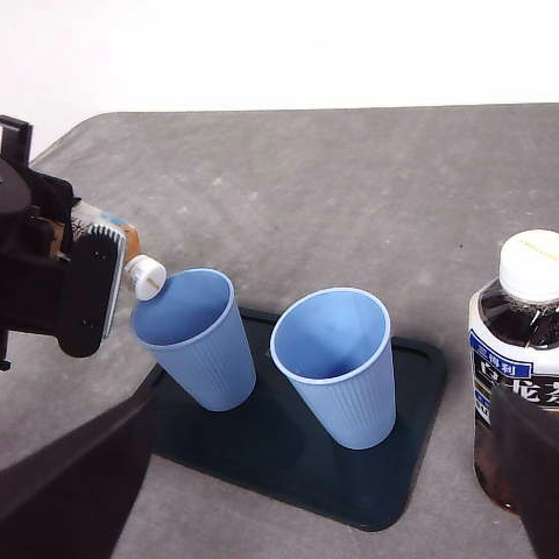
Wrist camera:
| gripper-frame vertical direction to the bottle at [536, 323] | down |
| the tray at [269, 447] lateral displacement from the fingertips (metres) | left: 0.043 |
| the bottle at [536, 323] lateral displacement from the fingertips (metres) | right: 0.094 |
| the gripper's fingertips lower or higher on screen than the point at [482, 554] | higher |
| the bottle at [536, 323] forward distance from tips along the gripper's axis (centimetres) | 10.8 |
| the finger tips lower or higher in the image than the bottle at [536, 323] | lower |
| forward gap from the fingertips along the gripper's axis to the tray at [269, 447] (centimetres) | 23.4 |
